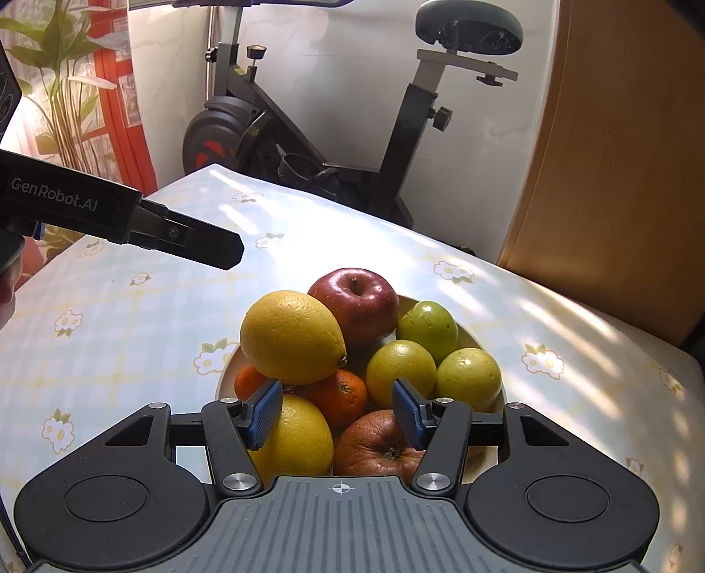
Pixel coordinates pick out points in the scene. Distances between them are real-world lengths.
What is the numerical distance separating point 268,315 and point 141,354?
159 millimetres

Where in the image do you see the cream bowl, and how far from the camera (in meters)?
[467,333], 0.242 meters

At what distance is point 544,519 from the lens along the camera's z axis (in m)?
0.040

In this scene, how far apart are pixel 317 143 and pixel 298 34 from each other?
16.73 inches

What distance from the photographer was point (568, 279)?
337mm

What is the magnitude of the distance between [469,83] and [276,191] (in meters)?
0.673

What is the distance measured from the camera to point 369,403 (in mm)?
208

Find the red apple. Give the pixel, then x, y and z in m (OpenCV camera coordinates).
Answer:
[355, 300], at (0.012, -0.005, 0.222)

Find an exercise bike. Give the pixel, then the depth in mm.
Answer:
[280, 120], 774 mm

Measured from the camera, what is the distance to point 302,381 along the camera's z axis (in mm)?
189

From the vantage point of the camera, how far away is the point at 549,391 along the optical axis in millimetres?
233

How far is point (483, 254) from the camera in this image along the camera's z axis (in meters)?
1.011

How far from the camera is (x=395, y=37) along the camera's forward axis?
704 mm

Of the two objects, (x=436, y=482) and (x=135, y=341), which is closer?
(x=436, y=482)

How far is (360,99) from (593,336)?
0.957 meters

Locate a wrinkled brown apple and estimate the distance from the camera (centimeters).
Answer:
(379, 443), 15.2 centimeters

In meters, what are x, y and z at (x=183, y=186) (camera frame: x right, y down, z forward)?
(-0.269, -0.213, 0.504)

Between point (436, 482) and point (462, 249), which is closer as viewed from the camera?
point (436, 482)

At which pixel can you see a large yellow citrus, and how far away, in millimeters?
[293, 337], 178 millimeters

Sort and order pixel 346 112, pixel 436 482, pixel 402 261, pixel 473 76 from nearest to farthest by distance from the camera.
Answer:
pixel 436 482 → pixel 402 261 → pixel 473 76 → pixel 346 112

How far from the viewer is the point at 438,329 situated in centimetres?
22.5

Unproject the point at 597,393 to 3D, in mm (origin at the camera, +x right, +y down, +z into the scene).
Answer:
(239, 79, 225)
